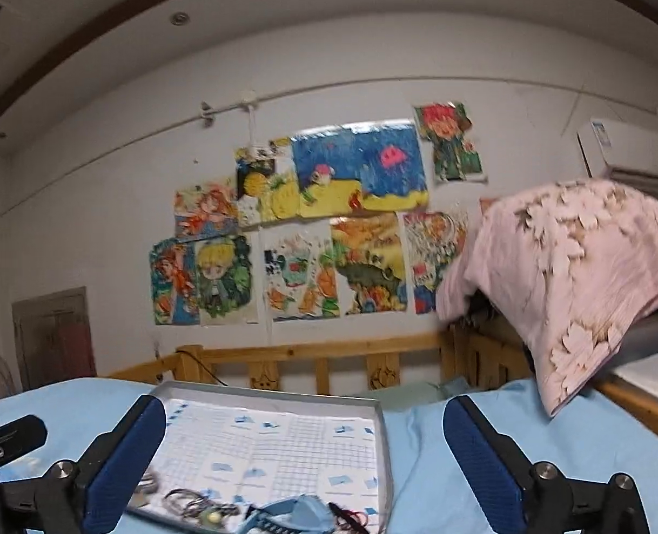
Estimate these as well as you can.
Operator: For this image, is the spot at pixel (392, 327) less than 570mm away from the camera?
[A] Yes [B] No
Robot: B
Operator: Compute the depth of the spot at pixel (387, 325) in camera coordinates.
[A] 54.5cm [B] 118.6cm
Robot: B
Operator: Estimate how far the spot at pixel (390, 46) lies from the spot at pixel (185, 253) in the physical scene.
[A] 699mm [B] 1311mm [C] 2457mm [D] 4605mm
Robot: B
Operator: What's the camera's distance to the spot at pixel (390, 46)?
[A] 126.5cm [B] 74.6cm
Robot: A
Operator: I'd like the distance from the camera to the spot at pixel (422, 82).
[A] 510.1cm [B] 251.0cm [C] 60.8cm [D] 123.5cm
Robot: D
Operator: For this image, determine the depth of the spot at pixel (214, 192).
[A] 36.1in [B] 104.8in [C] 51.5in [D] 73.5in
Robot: C
